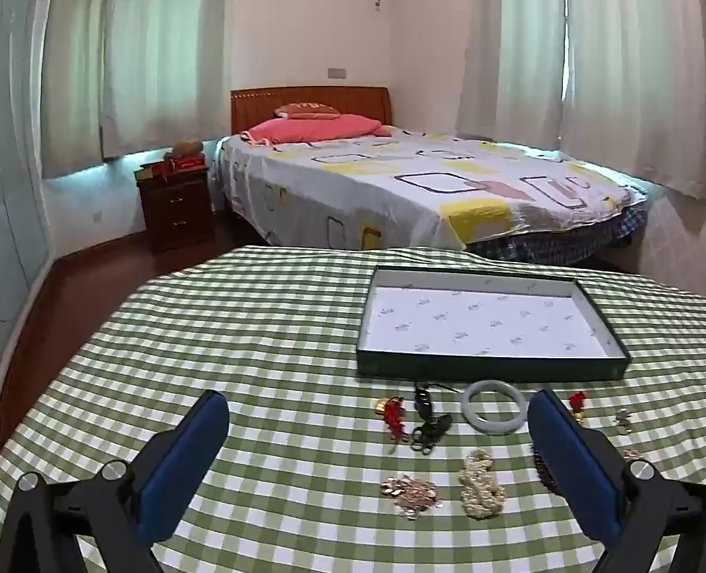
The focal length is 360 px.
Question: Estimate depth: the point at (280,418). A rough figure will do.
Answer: 32 cm

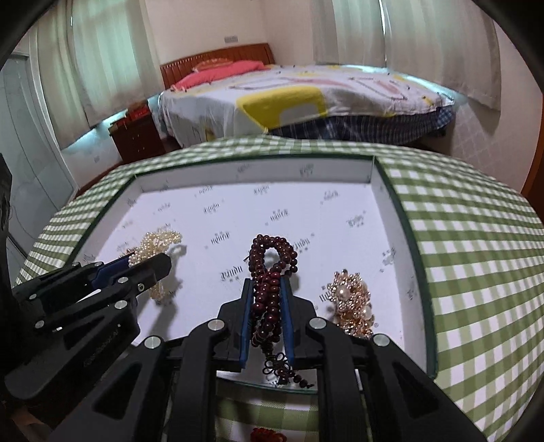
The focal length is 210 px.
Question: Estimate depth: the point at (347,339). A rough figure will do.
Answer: 7 cm

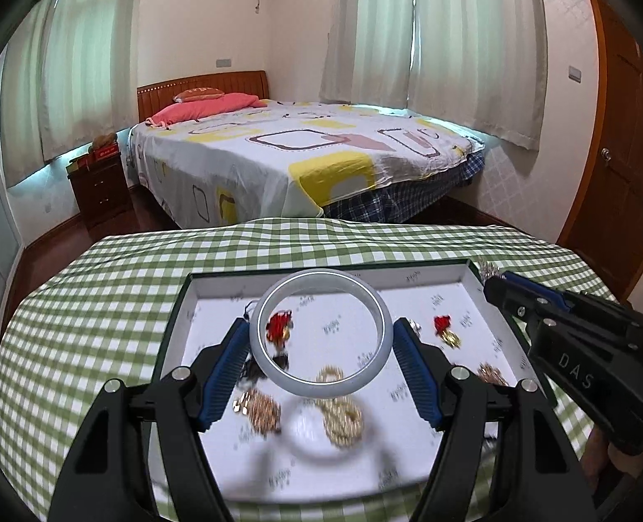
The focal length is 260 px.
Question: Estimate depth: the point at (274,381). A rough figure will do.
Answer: 10 cm

